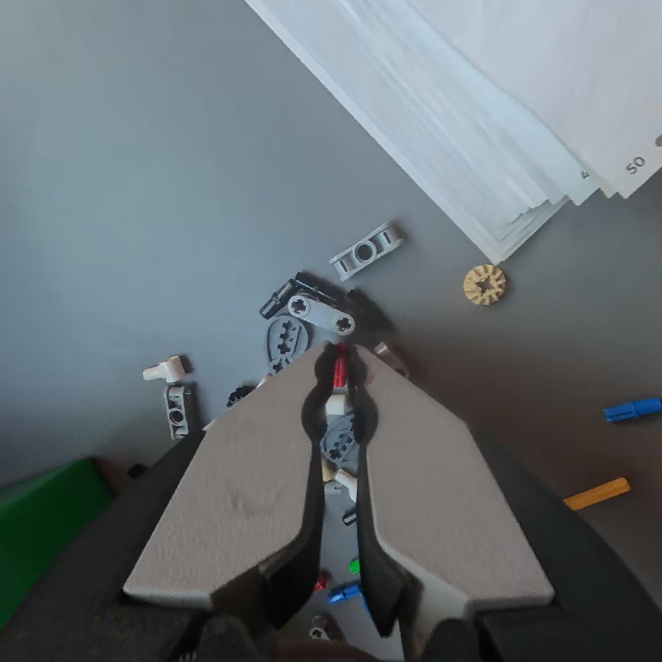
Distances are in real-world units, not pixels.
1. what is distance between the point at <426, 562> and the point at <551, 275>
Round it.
Roughly 11 cm.
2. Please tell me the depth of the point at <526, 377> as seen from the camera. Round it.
15 cm or so.
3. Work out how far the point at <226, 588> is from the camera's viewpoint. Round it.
It's roughly 6 cm from the lens.
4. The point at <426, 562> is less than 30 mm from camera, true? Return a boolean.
false
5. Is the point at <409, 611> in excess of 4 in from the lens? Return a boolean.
false
